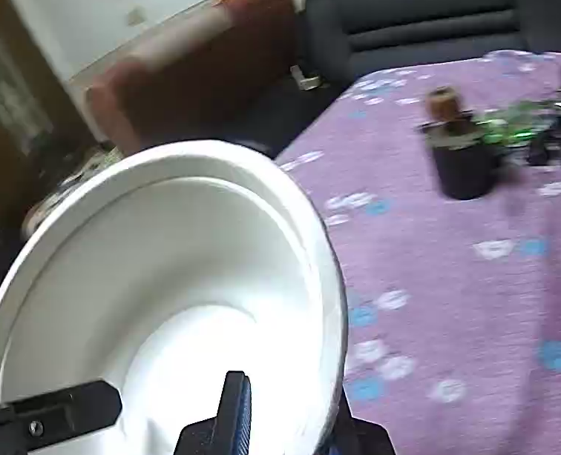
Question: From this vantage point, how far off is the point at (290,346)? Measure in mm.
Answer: 143

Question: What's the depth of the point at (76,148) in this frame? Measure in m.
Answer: 3.197

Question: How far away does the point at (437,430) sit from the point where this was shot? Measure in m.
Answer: 0.233

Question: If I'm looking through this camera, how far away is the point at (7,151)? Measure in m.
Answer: 2.783

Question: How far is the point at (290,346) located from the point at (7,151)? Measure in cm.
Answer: 332.4

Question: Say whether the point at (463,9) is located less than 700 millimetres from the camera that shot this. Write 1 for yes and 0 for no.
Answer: 0

